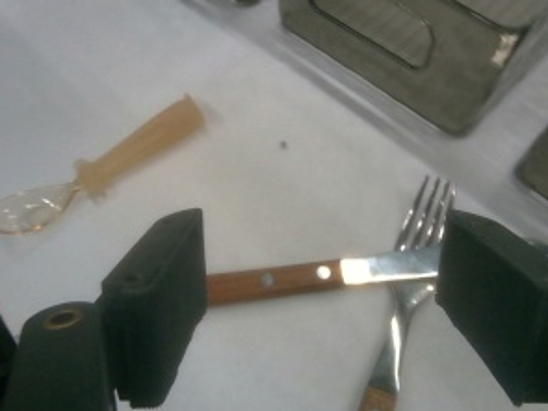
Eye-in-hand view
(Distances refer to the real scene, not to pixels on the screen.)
How far do you reckon the spot at pixel column 391, row 367 is from the spot at pixel column 391, row 32? Roughly is fine. roughly 8 in
Who's farther from the camera here, the spot at pixel column 346, row 136 or the spot at pixel column 383, row 344? the spot at pixel column 346, row 136
quick check: the spot at pixel column 524, row 34 or the spot at pixel column 147, row 90 closer to cam? the spot at pixel column 524, row 34
The spot at pixel column 194, row 398 and the spot at pixel column 147, row 90: distance? Roughly is fine. roughly 7 in
Camera distance of the spot at pixel column 391, row 367? Roughly is fine. roughly 7 in
camera to the spot at pixel column 391, row 32 distance pls
Roughly is fine. roughly 10 in
What is the true 3D distance from the spot at pixel column 524, row 34 to the spot at pixel column 346, row 136? Roughly is fine. roughly 4 in
